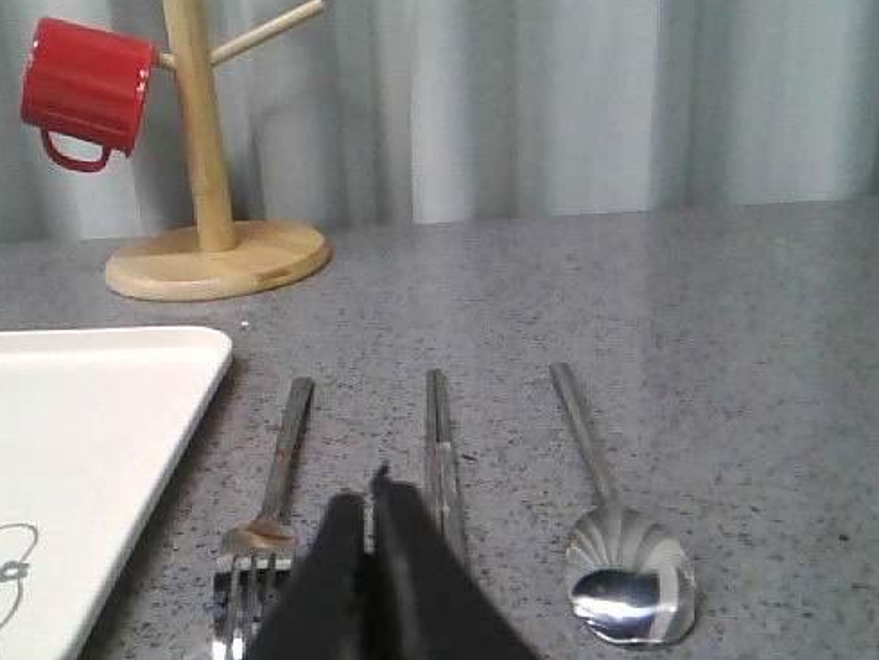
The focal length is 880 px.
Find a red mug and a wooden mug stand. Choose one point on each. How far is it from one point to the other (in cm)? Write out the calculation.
Red mug: at (87, 74), depth ≈ 50.8 cm
Wooden mug stand: at (217, 257), depth ≈ 57.9 cm
Offset across the image ≈ 11.8 cm
Depth offset = 57.9 − 50.8 = 7.1 cm
Total distance = √(offset across the image² + depth offset²) = √(11.8² + 7.1²) = 13.8 cm
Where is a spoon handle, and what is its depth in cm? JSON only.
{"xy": [565, 382], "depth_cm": 39.1}
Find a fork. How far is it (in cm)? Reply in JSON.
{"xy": [259, 549], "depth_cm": 26.4}
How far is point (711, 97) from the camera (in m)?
0.642
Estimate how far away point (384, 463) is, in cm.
34.1
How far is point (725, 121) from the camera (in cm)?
64.6
